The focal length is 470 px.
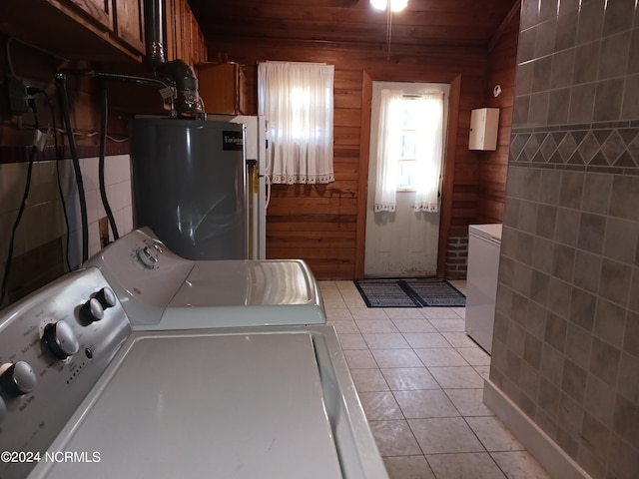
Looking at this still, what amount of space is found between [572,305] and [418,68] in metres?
3.20

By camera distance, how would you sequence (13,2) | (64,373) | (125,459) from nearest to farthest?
(125,459)
(64,373)
(13,2)

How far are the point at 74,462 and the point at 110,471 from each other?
6cm

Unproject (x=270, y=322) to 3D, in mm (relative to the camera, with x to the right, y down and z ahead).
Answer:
(-126, 213, 1212)

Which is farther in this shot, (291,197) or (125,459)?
(291,197)

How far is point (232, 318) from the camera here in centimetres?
121

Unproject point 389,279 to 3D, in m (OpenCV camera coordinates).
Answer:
(0.72, 0.42, 4.88)

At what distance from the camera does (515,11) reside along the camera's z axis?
4016 millimetres

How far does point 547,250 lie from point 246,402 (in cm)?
162

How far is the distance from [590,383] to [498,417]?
732 mm

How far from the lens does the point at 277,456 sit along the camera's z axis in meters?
0.71

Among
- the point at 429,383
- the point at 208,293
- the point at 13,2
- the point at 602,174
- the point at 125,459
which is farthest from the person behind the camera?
the point at 429,383

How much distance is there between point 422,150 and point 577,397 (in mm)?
3166

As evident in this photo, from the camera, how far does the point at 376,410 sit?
8.05 ft

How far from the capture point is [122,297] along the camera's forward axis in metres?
1.19

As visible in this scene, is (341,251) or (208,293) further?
(341,251)

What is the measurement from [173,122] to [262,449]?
1525 millimetres

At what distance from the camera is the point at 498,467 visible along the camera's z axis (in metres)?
2.04

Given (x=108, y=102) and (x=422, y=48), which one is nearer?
(x=108, y=102)

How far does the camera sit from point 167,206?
2010mm

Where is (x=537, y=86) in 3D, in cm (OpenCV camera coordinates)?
(96, -68, 209)

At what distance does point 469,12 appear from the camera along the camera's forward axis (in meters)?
4.09

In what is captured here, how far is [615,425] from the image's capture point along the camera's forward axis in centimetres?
166
